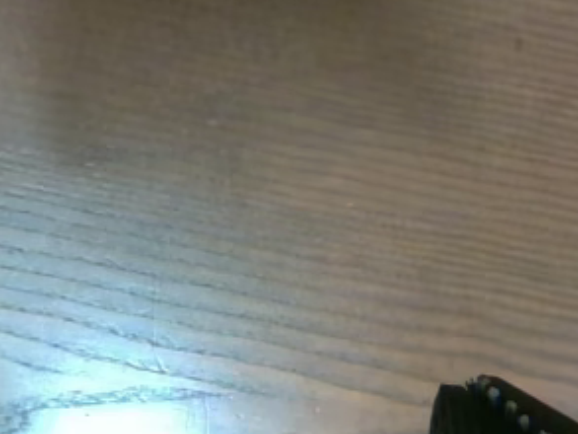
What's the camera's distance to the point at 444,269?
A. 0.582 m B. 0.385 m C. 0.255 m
C
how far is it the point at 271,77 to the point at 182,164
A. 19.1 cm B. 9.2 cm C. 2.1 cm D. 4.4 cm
D
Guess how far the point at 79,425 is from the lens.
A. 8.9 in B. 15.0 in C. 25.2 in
A
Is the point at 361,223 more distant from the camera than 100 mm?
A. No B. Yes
B
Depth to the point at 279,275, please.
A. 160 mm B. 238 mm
B
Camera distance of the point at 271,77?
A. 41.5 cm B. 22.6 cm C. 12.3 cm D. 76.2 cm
B
